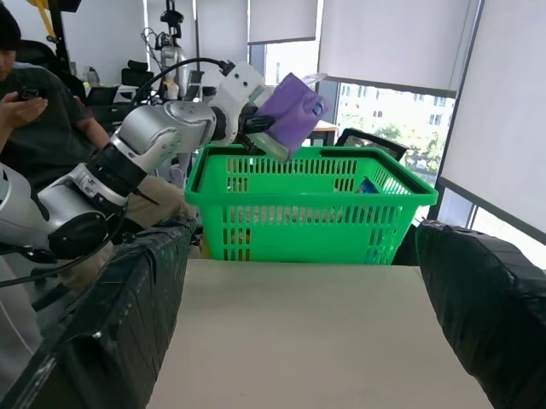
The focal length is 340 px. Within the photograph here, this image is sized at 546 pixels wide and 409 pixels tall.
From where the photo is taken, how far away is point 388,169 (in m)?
0.63

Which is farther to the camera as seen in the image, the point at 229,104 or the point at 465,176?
the point at 465,176

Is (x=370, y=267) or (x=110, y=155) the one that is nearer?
(x=110, y=155)

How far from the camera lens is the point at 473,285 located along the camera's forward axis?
7.4 cm

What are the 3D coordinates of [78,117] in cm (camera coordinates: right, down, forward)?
(-60.2, -27.7, 106.0)

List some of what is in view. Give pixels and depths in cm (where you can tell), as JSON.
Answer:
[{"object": "purple tissue pack", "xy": [292, 112], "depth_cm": 50.1}, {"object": "seated person", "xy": [49, 135]}, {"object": "green basket", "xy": [308, 213], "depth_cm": 49.5}]

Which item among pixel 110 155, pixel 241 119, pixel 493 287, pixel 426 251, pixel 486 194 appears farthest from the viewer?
pixel 486 194

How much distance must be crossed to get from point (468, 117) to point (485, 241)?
1.02 metres

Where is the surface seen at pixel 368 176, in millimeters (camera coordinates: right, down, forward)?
(216, -59, 725)

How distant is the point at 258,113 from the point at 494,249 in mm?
458

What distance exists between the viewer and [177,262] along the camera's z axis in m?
0.09

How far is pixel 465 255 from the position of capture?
0.08m

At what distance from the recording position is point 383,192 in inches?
25.14

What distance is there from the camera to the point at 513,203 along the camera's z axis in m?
0.81

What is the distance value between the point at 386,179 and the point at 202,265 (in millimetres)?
374

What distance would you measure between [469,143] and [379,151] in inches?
15.69

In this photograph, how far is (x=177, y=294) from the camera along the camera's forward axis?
3.55 inches

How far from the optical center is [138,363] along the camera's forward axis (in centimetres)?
6.5
